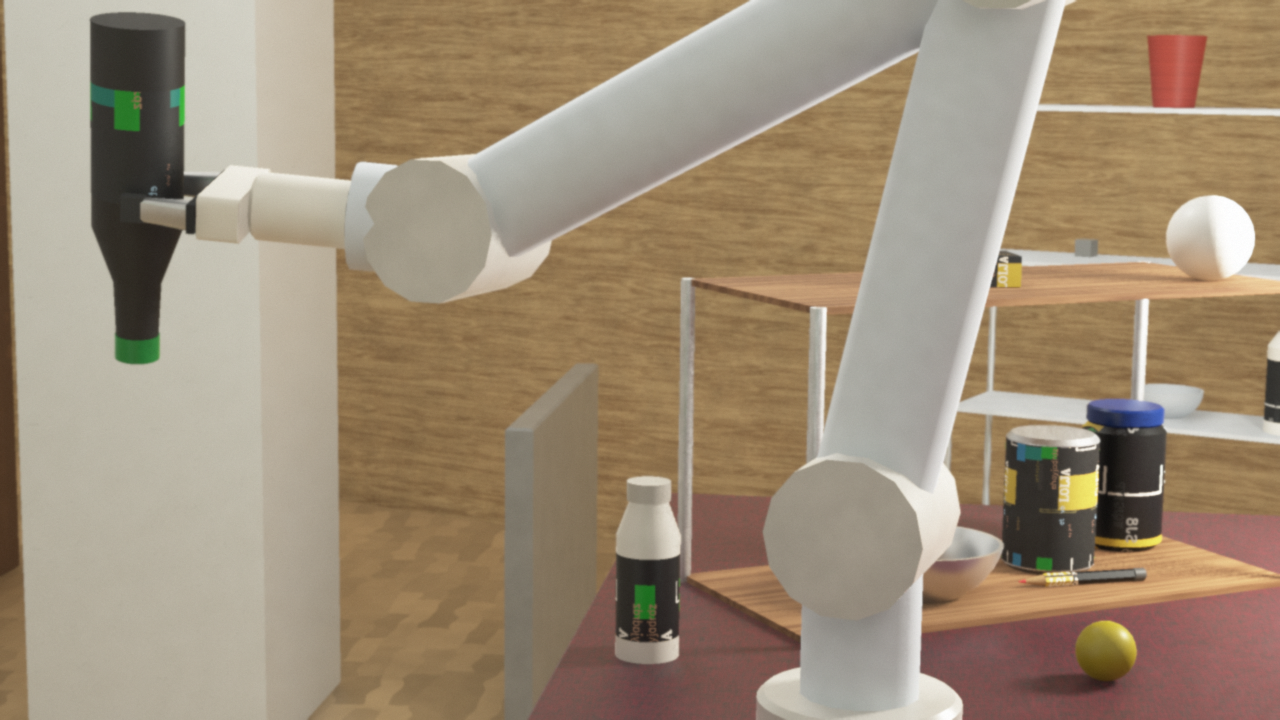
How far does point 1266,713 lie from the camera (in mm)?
1252

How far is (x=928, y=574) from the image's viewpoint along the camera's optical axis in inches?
57.08

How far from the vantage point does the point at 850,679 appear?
1.137 m

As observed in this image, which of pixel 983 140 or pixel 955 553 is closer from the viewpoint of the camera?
pixel 983 140

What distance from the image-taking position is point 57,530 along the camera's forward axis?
9.847 feet

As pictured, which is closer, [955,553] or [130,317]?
[130,317]

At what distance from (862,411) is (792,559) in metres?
0.094

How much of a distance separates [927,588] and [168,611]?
1812 millimetres

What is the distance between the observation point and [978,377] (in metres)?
3.994

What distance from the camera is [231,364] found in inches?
115.34

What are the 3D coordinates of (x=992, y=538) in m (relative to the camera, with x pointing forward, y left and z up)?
(1.519, -0.272, -0.138)

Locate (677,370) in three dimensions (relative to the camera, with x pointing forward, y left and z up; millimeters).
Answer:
(4345, -83, -23)

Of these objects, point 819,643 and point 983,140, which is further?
point 819,643

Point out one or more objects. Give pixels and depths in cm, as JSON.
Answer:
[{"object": "ball", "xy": [1105, 651], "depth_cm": 129.6}, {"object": "bottle", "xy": [647, 575], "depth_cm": 133.2}]

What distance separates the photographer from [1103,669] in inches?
51.11

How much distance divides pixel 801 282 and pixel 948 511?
38.3 centimetres

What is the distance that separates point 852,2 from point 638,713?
460mm

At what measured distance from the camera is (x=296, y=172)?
3.075 metres
